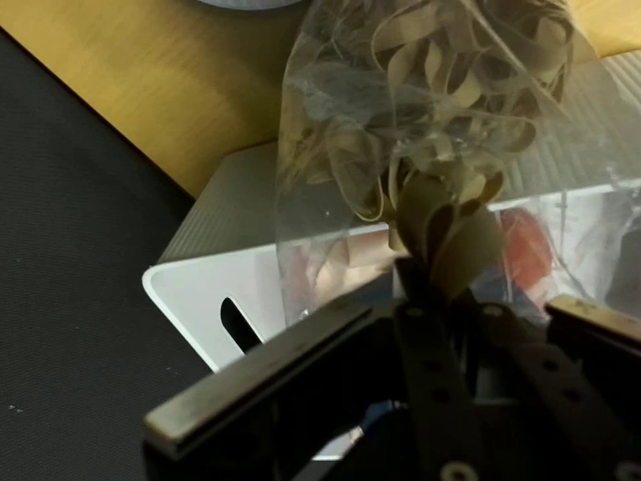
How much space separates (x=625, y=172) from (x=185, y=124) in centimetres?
35.0

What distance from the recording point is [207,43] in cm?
39.0

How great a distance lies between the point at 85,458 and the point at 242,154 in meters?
0.275

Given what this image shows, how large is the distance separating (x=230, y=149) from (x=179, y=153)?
0.170 feet

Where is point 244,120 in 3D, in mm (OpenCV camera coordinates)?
(-66, -105, 432)

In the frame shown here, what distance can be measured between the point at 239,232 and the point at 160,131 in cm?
18.5

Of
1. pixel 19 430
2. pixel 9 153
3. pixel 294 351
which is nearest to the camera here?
pixel 294 351

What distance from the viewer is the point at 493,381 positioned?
0.367 ft

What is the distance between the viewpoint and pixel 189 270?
39.4 centimetres

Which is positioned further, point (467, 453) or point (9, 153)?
point (9, 153)

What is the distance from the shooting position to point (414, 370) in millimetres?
96

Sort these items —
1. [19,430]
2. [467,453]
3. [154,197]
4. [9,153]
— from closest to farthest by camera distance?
[467,453]
[19,430]
[9,153]
[154,197]

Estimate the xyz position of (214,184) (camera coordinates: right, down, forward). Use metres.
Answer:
(-0.087, -0.047, 0.409)

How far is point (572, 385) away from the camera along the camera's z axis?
89 millimetres

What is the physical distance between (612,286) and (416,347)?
46.3 centimetres

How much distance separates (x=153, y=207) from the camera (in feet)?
1.645

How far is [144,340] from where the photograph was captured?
1.489 ft

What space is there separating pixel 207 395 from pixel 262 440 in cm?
1.4

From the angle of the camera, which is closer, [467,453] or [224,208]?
[467,453]

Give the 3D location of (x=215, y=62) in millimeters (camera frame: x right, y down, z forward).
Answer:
(-84, -144, 400)

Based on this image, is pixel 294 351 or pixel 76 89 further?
pixel 76 89

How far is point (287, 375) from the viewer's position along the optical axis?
4.01 inches

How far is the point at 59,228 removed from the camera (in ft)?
1.395
